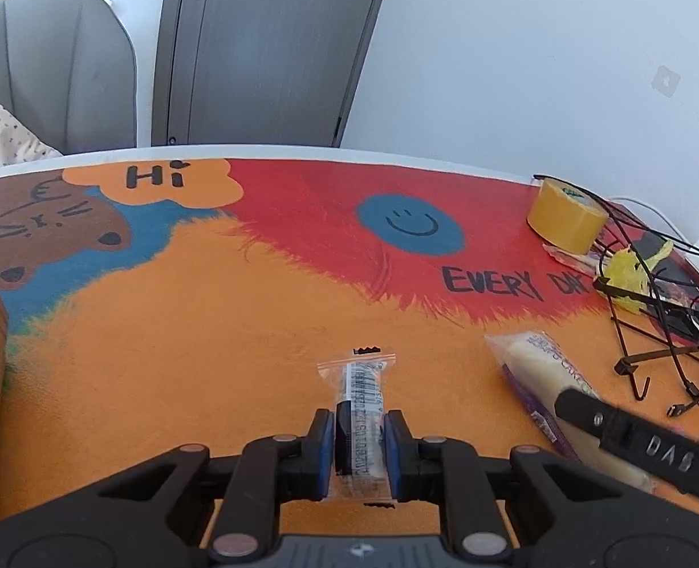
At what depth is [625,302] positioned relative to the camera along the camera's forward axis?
341 mm

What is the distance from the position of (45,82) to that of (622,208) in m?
1.028

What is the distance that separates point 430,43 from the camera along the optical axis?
4.040ft

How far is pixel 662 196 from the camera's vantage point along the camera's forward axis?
0.603 metres

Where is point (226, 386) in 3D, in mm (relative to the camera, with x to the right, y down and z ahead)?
(-59, 48, 192)

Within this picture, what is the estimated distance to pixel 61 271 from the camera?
0.715 feet

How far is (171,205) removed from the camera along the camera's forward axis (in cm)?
29.1

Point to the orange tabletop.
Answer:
[193,365]

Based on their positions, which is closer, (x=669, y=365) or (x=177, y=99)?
(x=669, y=365)

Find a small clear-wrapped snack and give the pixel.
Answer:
(361, 393)

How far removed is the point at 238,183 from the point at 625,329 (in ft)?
1.164

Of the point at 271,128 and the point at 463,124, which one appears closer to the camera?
the point at 463,124

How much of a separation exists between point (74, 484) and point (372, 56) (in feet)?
5.949

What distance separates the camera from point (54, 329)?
18.7 cm

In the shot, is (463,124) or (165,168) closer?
(165,168)

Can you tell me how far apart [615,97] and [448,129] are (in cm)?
57.9

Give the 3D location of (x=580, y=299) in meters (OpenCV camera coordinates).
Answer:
(0.201, 0.010, 0.332)

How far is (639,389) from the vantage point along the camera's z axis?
10.36 inches

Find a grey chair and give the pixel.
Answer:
(23, 69)

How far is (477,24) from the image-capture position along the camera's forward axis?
101.6 cm
